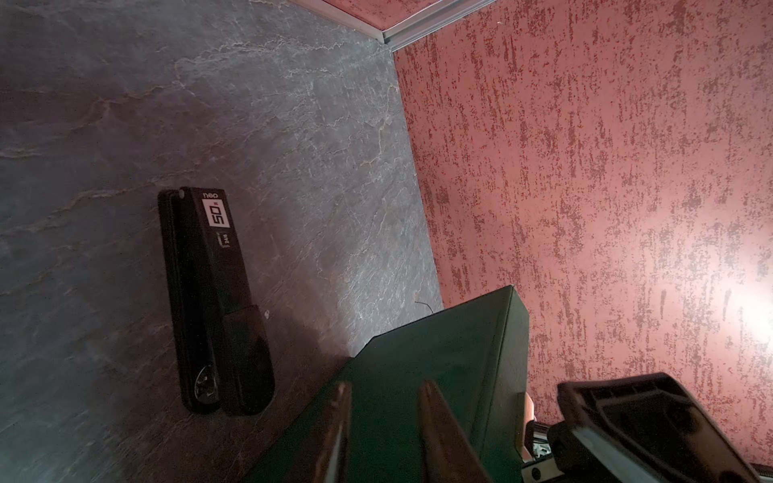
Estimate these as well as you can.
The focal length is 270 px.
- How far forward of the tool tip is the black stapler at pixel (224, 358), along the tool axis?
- 5.9 centimeters.
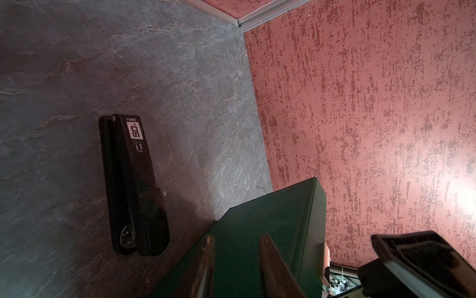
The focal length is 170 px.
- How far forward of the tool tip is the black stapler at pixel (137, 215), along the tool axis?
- 6.1 centimeters.
